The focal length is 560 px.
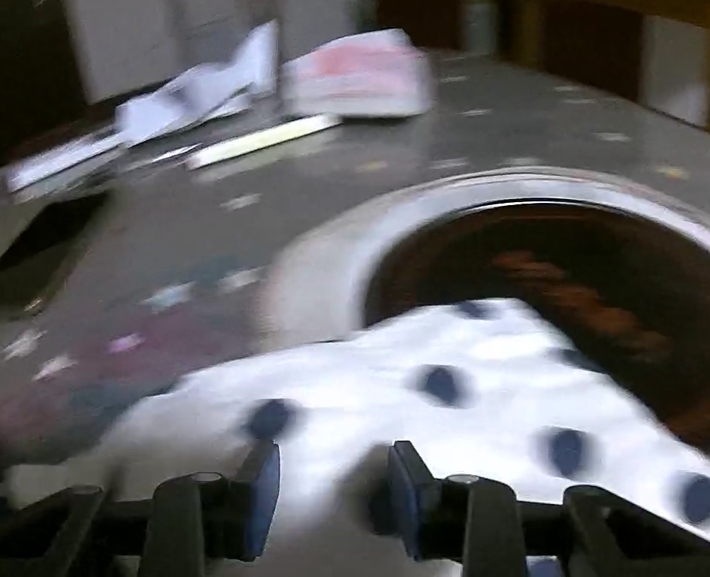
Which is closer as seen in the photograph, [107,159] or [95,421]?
[95,421]

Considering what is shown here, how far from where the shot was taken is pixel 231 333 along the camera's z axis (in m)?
0.270

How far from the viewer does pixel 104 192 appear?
1.404 feet

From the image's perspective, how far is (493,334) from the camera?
0.255 meters

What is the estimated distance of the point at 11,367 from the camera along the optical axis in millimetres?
255

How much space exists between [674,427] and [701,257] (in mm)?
161

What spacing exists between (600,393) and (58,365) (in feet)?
0.844

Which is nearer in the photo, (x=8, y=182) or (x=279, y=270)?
(x=279, y=270)

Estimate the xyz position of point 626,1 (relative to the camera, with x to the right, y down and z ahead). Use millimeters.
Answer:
(731, -775, 1230)

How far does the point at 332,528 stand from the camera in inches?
5.59

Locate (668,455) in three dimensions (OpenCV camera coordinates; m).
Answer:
(0.121, 0.062, 0.184)

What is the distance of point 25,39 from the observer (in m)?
2.395

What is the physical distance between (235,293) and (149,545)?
0.777 ft

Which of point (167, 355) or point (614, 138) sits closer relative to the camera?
point (167, 355)

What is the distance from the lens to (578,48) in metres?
2.160

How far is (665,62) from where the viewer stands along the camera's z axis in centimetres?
184.1

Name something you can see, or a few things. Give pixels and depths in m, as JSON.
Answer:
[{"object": "hob", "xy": [632, 309], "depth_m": 0.276}]

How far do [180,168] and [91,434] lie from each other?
0.956 feet
